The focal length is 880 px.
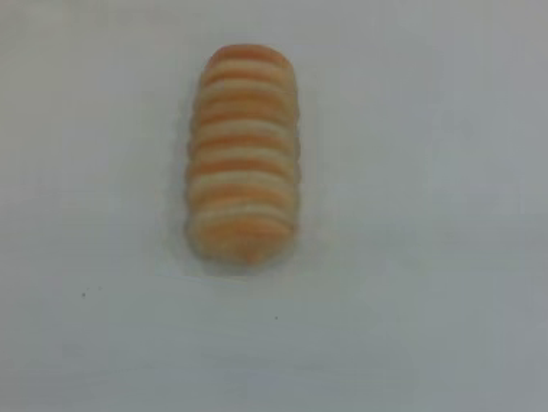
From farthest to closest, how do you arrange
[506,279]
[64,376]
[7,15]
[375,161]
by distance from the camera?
[7,15] → [375,161] → [506,279] → [64,376]

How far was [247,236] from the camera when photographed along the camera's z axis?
457 millimetres

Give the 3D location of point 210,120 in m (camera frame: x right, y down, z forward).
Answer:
(-0.036, -0.048, 0.496)

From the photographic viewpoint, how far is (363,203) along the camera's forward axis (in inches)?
20.25

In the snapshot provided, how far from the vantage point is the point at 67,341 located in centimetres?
45.2

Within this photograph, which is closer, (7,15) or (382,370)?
(382,370)

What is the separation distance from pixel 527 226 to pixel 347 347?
133 millimetres

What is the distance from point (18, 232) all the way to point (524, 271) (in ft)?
0.927

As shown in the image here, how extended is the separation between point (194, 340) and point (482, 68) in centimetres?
26.6

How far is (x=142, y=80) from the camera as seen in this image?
0.558 metres

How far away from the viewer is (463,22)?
1.979 ft

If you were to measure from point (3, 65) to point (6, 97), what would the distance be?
0.088 feet

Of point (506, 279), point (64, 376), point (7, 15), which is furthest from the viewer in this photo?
point (7, 15)

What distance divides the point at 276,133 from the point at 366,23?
0.147 m

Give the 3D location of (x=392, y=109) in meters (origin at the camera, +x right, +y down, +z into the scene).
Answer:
(0.074, -0.060, 0.556)

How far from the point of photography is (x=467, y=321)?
1.554ft

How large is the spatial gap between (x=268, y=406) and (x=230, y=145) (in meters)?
0.143

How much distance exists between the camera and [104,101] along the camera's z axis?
546mm

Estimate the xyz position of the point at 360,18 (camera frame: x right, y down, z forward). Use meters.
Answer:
(0.058, -0.125, 0.600)

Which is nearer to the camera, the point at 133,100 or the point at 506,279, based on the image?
the point at 506,279

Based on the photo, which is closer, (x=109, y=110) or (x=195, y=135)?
(x=195, y=135)

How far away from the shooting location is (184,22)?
58.9 centimetres

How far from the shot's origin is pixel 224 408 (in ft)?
1.432
